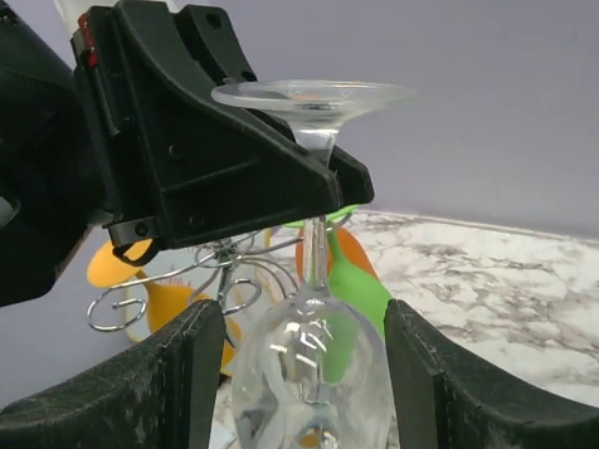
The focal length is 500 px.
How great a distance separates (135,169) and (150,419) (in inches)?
5.81

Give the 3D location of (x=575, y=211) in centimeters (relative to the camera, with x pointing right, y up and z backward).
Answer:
(42.9, 2.0, -74.6)

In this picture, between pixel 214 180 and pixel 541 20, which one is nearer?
pixel 214 180

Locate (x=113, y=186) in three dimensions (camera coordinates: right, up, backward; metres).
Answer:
(-0.076, 0.015, -0.206)

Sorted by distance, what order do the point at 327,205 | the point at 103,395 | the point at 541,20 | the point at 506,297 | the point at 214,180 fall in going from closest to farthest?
the point at 103,395
the point at 327,205
the point at 214,180
the point at 541,20
the point at 506,297

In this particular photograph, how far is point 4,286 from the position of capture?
28.4cm

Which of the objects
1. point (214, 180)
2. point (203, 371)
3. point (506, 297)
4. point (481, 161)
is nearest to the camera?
point (203, 371)

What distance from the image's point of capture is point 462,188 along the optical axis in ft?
2.83

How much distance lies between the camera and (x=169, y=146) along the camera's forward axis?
7.96 inches

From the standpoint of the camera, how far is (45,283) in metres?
0.29

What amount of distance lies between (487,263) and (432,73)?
313 millimetres

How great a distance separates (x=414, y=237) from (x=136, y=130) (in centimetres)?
76.4

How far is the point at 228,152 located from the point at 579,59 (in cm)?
60.2

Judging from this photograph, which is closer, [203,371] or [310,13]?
[203,371]

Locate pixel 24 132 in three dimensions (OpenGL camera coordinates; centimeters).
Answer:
(-13.6, 4.5, -25.1)

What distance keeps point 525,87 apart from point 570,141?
0.10 m

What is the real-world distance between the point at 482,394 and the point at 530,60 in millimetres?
694

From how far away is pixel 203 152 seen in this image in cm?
19.9

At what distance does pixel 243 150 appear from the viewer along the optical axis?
0.18 m

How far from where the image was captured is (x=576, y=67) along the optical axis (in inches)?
24.54

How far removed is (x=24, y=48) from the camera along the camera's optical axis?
248mm

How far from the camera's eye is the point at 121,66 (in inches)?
7.97

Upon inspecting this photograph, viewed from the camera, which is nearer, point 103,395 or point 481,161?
point 103,395
